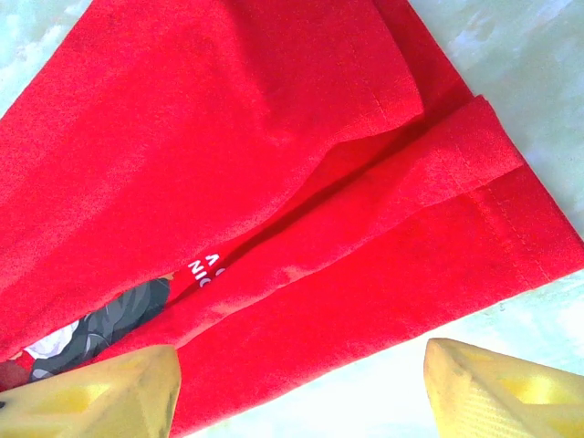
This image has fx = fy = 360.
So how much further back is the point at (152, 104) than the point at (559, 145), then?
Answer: around 0.056 metres
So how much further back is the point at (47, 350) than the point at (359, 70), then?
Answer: around 0.134 metres
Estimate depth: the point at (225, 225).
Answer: around 0.179 metres
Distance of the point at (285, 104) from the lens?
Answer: around 0.148 metres
